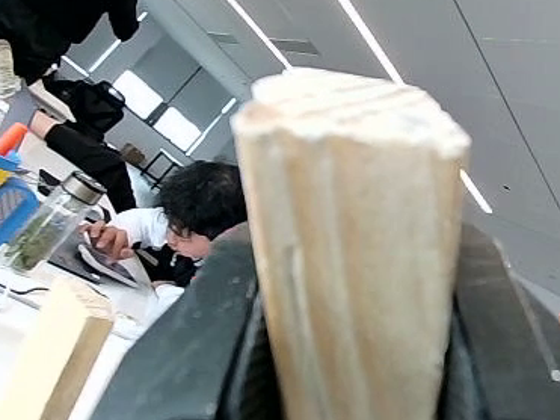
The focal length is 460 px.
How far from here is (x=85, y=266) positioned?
1067mm

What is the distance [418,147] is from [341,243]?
0.58 inches

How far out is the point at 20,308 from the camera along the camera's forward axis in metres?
0.746

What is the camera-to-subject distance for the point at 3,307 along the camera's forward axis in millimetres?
722

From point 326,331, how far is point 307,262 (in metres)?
0.010

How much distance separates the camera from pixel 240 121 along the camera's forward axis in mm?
54

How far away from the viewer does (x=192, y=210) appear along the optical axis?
3.397 feet

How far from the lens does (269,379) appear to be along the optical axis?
6.2 cm

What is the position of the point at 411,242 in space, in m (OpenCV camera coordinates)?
(0.016, 0.004, 0.053)

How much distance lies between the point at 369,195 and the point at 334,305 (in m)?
0.015

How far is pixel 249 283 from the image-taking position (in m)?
0.067

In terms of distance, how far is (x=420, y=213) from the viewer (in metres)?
0.052

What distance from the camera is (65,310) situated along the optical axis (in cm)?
25.1

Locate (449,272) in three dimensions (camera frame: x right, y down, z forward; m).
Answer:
(0.021, 0.008, 0.054)

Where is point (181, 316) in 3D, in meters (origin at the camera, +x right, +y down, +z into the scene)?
(-0.012, 0.014, 0.063)

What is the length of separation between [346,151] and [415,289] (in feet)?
0.063

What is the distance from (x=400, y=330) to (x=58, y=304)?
9.26 inches
